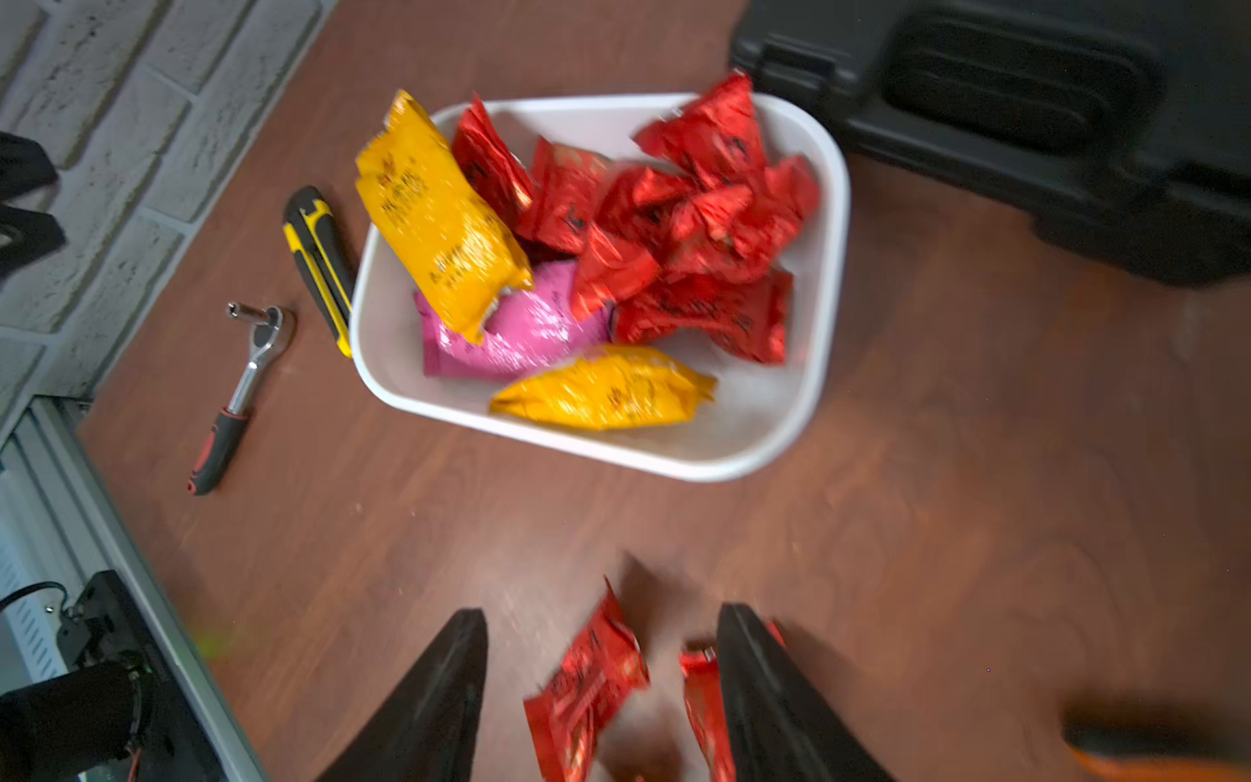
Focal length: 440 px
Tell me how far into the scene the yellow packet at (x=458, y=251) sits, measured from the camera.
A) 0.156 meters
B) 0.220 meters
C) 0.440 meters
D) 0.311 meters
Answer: B) 0.220 meters
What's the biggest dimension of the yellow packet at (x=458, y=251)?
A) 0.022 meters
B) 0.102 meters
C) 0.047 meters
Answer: B) 0.102 meters
